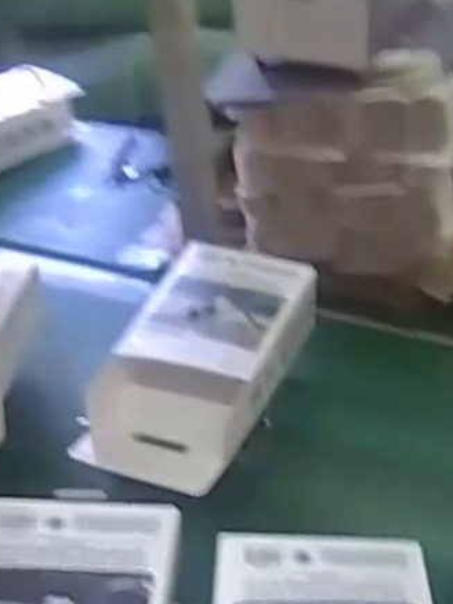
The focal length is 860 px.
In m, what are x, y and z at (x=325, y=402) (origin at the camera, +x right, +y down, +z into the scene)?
(0.097, 0.099, 0.837)

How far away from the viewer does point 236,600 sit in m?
0.516

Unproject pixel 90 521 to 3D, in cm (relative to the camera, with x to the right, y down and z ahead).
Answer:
(-9.0, 14.6, 57.3)

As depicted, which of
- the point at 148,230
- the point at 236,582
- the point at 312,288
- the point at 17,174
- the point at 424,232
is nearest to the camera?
the point at 236,582

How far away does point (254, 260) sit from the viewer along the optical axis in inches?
33.58

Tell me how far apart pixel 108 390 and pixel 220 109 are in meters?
0.379

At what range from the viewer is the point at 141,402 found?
0.790m

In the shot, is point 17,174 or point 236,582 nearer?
point 236,582

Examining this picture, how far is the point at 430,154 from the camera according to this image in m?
0.903

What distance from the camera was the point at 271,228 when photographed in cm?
101.1

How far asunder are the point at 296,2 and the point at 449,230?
0.966 feet

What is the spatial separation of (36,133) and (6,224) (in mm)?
169

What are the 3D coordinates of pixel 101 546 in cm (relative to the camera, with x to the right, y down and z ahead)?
(-8.1, 15.8, 55.7)

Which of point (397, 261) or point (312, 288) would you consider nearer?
point (312, 288)

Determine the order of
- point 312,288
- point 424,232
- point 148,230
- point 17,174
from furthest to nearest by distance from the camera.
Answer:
point 17,174
point 148,230
point 424,232
point 312,288

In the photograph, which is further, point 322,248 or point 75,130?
point 75,130

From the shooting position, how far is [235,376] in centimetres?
71.4

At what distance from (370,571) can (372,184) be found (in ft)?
1.653

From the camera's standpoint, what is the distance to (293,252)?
990 millimetres

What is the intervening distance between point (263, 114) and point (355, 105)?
0.121 m

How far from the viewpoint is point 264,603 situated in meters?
0.512

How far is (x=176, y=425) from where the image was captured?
76.4cm

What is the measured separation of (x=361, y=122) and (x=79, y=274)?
41.1 centimetres
